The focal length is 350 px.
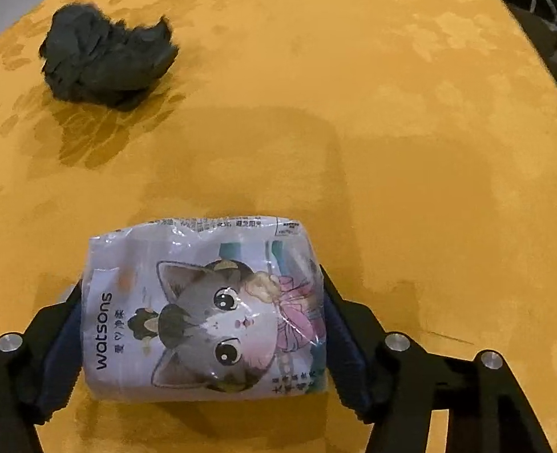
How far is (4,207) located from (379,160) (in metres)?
0.187

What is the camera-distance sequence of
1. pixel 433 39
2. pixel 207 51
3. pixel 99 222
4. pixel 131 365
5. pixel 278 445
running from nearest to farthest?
pixel 131 365 → pixel 278 445 → pixel 99 222 → pixel 207 51 → pixel 433 39

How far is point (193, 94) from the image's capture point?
0.597 feet

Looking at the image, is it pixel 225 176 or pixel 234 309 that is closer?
pixel 234 309

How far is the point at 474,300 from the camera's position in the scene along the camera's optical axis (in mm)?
131

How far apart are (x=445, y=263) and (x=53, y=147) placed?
200 millimetres

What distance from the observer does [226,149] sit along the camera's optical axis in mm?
162

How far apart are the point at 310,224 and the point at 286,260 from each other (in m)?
0.045

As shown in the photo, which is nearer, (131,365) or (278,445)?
(131,365)

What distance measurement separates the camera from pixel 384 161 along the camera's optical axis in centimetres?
16.6

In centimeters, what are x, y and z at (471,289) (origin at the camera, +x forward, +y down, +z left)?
(13.4, 2.9, -8.4)

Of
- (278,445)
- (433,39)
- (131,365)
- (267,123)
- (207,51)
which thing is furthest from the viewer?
(433,39)

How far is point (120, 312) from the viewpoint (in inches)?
3.40

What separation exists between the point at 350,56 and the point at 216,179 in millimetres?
134

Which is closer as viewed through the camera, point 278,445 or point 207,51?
point 278,445

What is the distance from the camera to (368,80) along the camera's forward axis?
7.90 inches

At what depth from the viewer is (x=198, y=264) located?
9.7 cm

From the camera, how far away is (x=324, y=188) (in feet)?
0.509

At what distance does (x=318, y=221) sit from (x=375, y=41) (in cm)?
16.4

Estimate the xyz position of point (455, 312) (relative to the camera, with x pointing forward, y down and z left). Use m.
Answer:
(0.129, 0.036, -0.074)

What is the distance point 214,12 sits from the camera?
9.34 inches

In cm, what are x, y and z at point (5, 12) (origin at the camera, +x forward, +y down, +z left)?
(108.3, -103.4, 128.0)

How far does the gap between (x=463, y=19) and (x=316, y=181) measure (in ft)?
0.919
